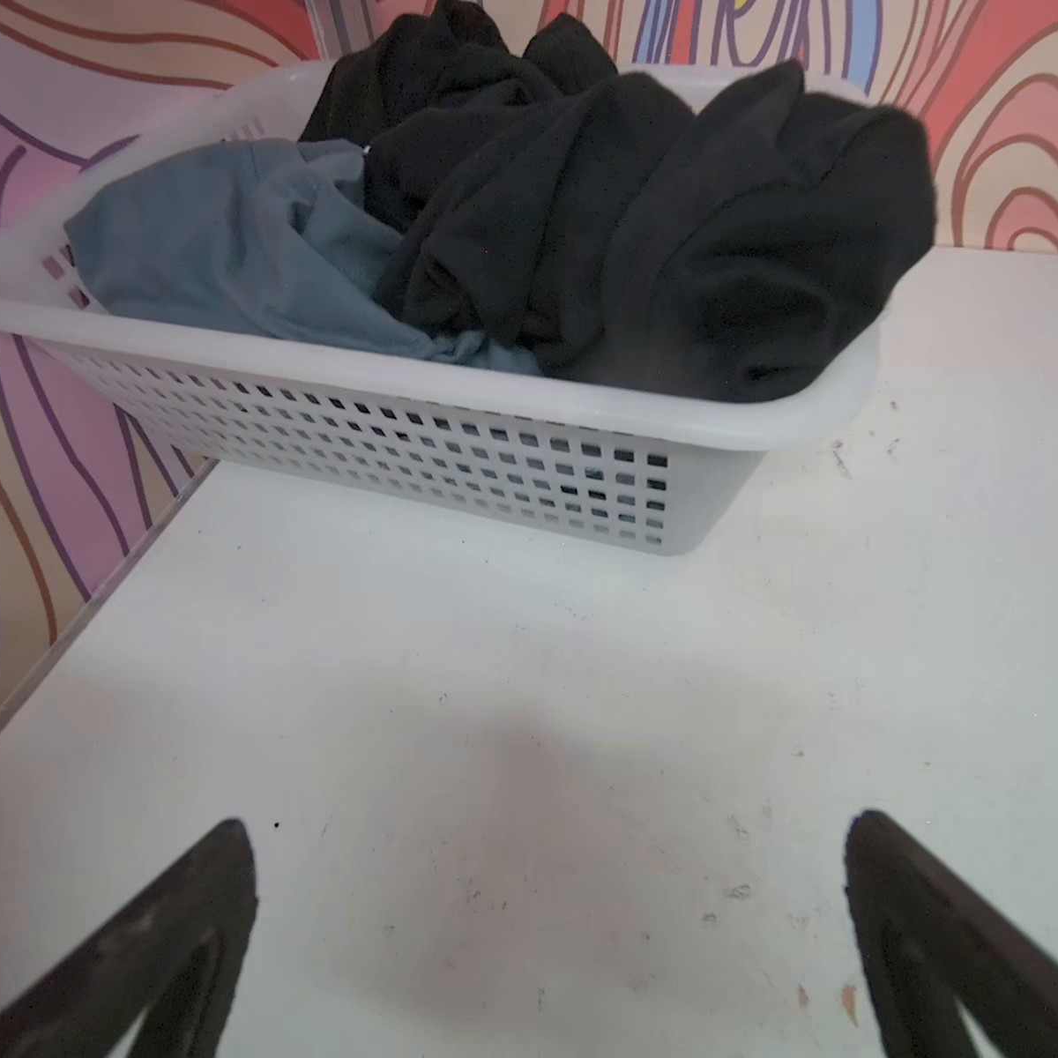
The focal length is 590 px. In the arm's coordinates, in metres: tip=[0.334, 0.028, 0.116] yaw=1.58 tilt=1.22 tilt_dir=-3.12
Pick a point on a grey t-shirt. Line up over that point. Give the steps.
Grey t-shirt: at (240, 248)
Spot straight below the gripper: (549, 975)
Offset right in the picture: about -0.124 m
Offset up in the picture: about 0.226 m
Picture right, in the arm's axes = (cos(yaw), sin(yaw)) = (cos(1.58), sin(1.58)) = (-0.009, 1.000)
Picture up, in the arm's axes = (-sin(yaw), cos(yaw)) = (-1.000, -0.009)
Move = offset right * picture right + offset up * picture up = -0.124 * (-0.009, 1.000) + 0.226 * (-1.000, -0.009) = (-0.225, -0.126) m
Target = tip + move = (0.334, 0.028) + (-0.225, -0.126) = (0.109, -0.098) m
Length of the move = sqrt((-0.225)^2 + (-0.126)^2) = 0.258 m
Lined up before moving (within 0.02 m)? 0.258 >= 0.02, so no
